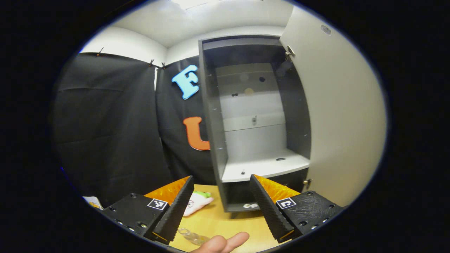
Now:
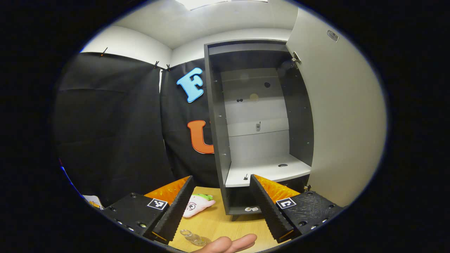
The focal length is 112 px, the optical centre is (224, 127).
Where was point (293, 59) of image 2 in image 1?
[287, 53]
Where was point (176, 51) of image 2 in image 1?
[171, 50]
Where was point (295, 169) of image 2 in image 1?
[294, 163]
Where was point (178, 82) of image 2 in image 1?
[173, 79]
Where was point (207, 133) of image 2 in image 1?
[203, 130]
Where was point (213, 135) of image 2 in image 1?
[209, 131]
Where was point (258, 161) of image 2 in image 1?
[255, 155]
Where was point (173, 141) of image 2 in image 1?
[169, 138]
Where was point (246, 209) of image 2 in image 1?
[245, 206]
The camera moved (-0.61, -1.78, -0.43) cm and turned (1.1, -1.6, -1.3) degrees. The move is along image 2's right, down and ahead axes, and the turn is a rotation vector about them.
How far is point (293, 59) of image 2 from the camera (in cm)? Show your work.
Match in image 1: (287, 53)
Lens distortion: too large to triangulate
Depth by eye ≈ 26.9 cm
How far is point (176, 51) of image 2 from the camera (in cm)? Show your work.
Match in image 1: (171, 50)
Lens distortion: too large to triangulate
Depth by eye ≈ 118.3 cm
